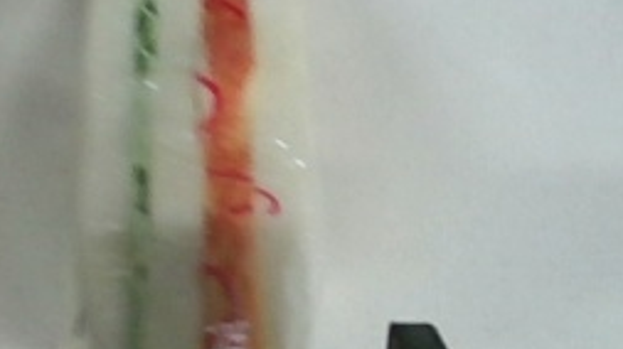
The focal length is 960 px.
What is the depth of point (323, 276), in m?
0.276
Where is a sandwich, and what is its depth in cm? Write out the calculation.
Position in the image: (198, 239)
Endpoints: (80, 234), (311, 234)
Size in the image = 311 - 80 = 231 px
True size: about 5.1 cm
Distance = focal length * true size / size in the image = 960 * 5.1 / 231 = 21.2 cm
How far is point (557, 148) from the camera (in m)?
0.267
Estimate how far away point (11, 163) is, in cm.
26.8
